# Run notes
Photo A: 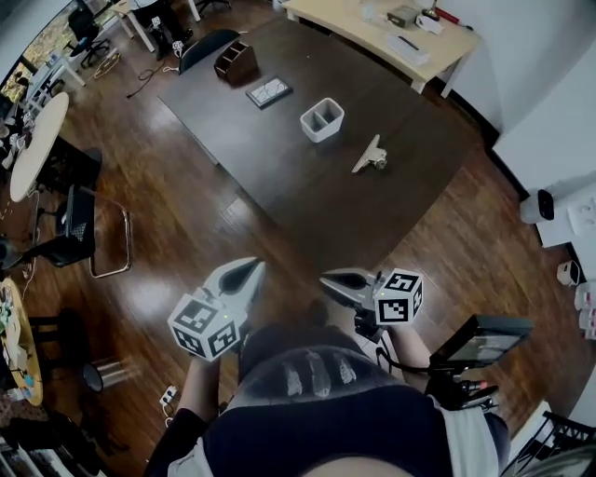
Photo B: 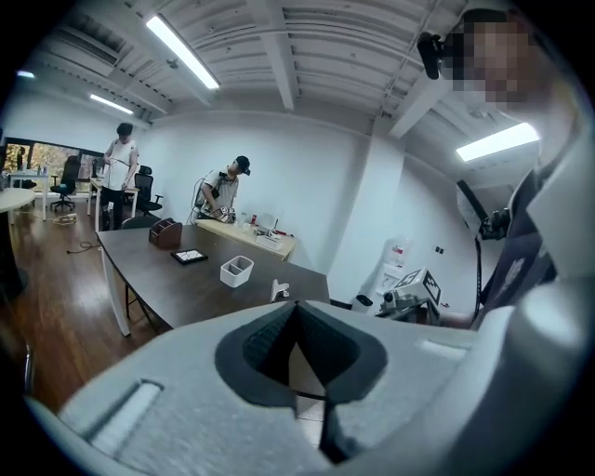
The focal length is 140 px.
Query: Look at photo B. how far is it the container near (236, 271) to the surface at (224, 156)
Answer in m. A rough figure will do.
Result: 2.5 m.
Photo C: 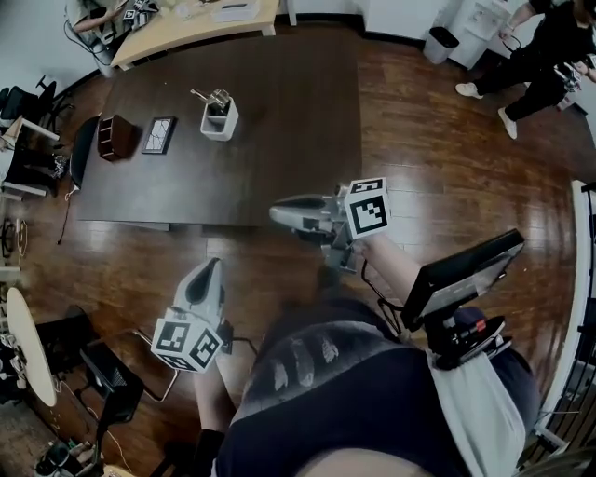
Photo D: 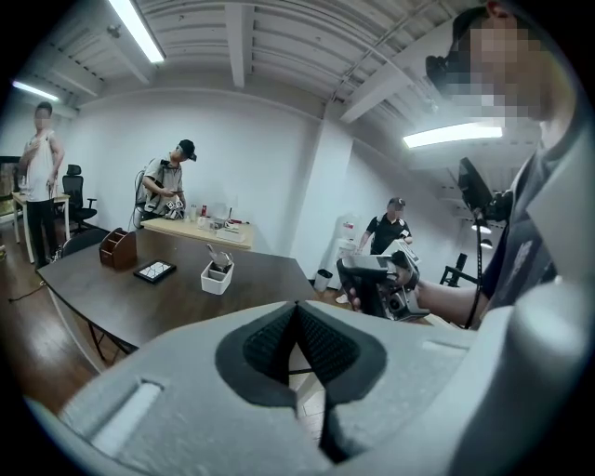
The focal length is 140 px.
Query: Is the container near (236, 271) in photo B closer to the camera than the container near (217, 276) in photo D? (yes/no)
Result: No.
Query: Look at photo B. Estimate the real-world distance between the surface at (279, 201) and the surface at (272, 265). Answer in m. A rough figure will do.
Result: 1.5 m.
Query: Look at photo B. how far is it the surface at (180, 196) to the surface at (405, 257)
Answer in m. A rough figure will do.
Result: 4.3 m.
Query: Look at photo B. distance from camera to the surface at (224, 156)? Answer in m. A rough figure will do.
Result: 2.2 m.
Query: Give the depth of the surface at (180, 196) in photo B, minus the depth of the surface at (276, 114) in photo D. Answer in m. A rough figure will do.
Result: 0.6 m.
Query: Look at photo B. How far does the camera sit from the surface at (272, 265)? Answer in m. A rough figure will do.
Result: 0.9 m.
